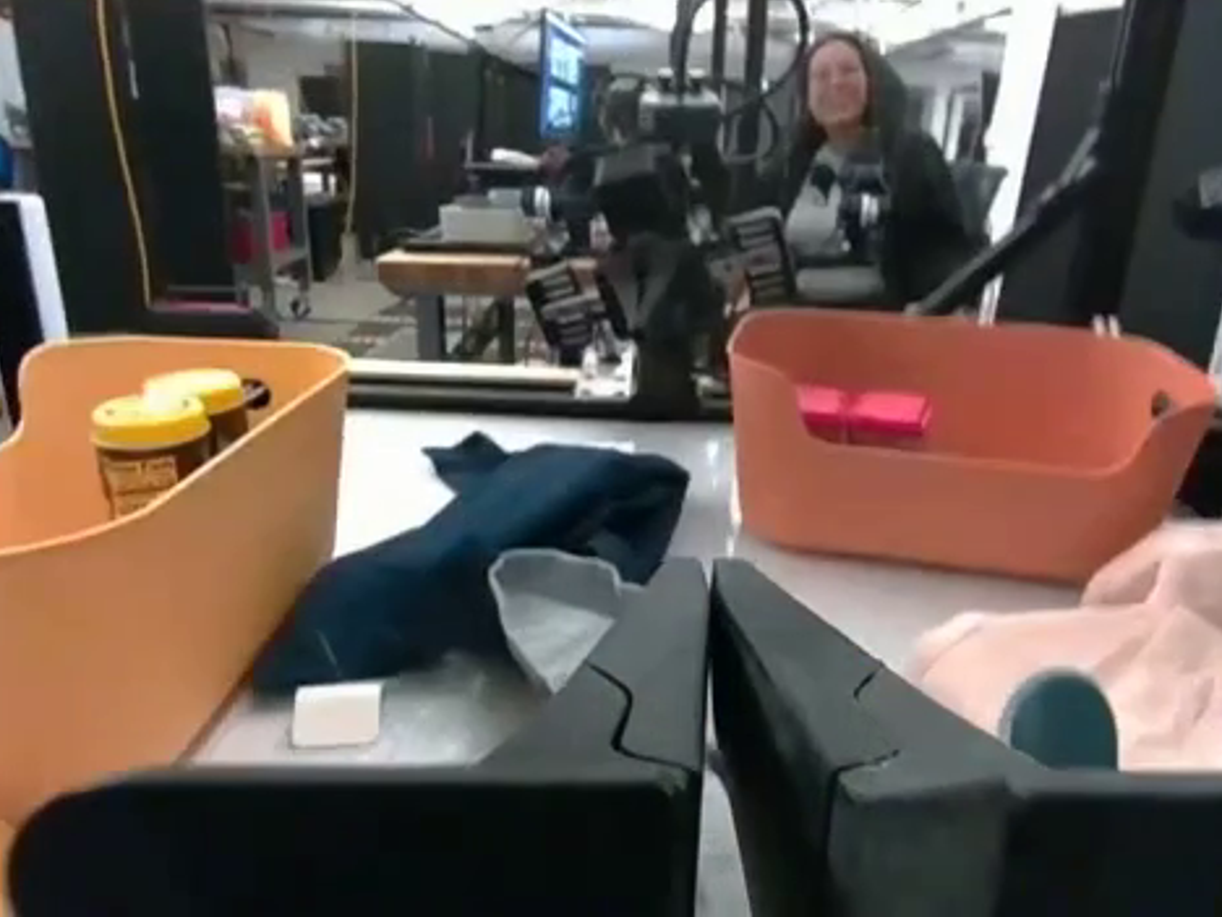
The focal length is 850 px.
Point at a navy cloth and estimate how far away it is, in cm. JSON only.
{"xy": [395, 607], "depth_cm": 41.8}
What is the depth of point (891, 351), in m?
0.639
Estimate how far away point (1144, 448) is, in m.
0.450
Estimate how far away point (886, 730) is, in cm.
6.3
